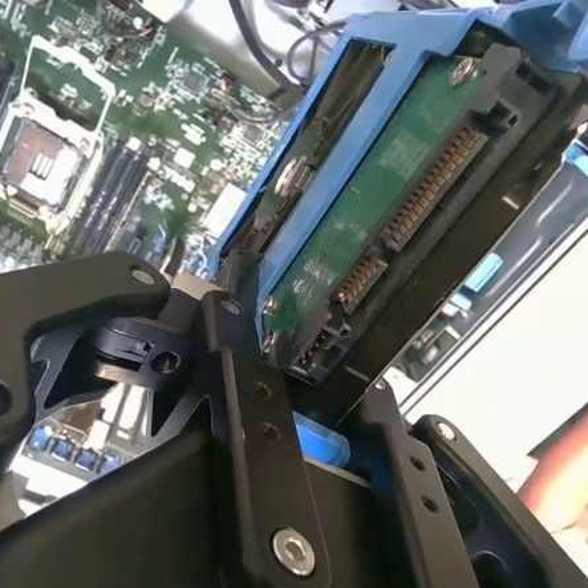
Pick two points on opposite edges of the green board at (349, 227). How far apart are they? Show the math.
Actual size ≈ 6.3 cm
Edge pixels: (276, 335), (449, 83)
Size in the image = √((449 − 276)² + (335 − 83)²) = 306 px
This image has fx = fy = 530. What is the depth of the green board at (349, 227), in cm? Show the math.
Depth = focal length × actual size ÷ size in the image = 530 × 6.3 ÷ 306 = 10.9 cm
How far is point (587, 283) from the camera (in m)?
0.534
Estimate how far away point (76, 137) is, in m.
0.423
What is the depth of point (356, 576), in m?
0.076
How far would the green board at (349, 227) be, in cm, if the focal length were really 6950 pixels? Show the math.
Depth = focal length × actual size ÷ size in the image = 6950 × 6.3 ÷ 306 = 143.1 cm
